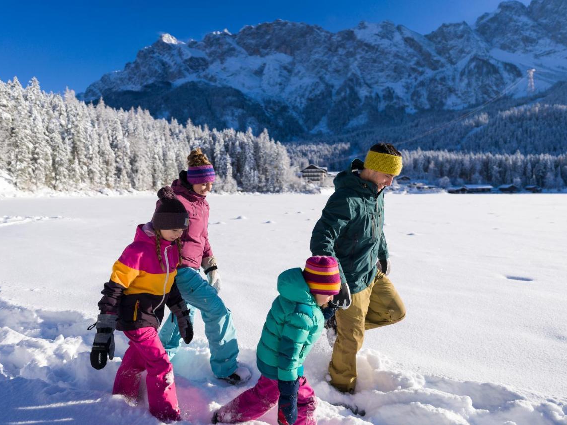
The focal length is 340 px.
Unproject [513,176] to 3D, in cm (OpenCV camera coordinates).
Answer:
(5240, -829, 7682)

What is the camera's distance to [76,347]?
3083mm

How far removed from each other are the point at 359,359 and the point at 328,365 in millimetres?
273

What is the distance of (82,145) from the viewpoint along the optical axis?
4188 cm

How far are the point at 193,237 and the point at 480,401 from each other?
2558mm

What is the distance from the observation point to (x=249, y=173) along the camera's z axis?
2322 inches

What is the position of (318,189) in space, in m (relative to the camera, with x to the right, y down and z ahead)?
(6.10, -4.09, 58.71)

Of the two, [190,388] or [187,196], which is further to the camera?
[187,196]

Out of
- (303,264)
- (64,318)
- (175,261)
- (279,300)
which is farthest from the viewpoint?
(303,264)

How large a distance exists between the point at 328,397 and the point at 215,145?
61.7 meters

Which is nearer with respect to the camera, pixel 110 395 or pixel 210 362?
pixel 110 395

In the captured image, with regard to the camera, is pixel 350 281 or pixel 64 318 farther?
pixel 64 318

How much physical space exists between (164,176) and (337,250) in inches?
2181

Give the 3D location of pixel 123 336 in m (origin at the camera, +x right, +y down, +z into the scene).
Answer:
(-1.59, 1.23, 3.34)

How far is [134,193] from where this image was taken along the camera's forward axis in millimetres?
45490

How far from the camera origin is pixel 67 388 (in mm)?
2381

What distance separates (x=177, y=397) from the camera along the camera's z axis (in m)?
2.44

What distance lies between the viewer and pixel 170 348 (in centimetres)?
306

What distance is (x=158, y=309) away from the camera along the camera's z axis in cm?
251

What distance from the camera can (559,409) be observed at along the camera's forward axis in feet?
7.31

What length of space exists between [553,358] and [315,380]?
2092 millimetres

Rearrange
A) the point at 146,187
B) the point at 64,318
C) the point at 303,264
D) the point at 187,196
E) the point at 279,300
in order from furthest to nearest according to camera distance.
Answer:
1. the point at 146,187
2. the point at 303,264
3. the point at 64,318
4. the point at 187,196
5. the point at 279,300

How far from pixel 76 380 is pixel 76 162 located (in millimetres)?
44928
